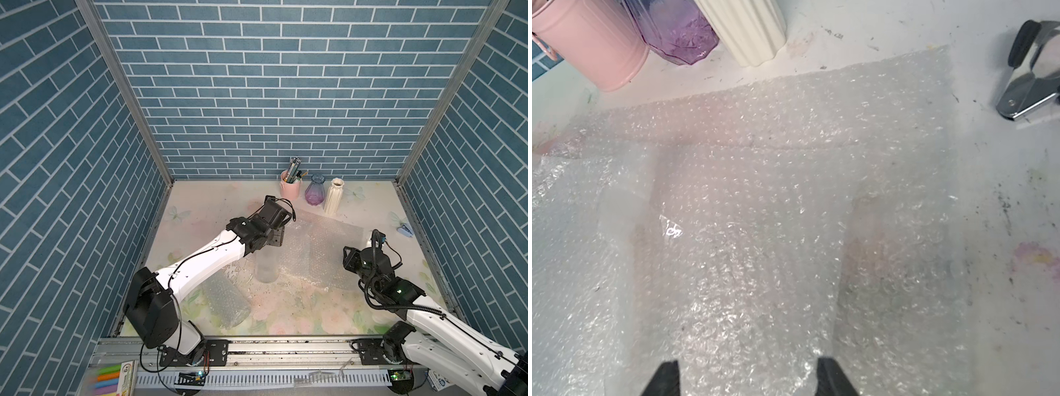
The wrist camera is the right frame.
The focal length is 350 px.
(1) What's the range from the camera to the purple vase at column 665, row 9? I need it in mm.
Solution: I'd estimate 313mm.
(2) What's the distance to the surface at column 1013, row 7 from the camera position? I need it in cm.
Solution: I'd estimate 27.2cm.
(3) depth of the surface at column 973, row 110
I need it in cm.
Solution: Close to 25.3cm.
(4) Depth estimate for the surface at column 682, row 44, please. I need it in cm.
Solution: Estimated at 34.4cm.
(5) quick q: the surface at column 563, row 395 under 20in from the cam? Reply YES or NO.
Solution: YES
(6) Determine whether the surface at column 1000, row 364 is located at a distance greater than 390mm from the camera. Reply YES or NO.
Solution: NO
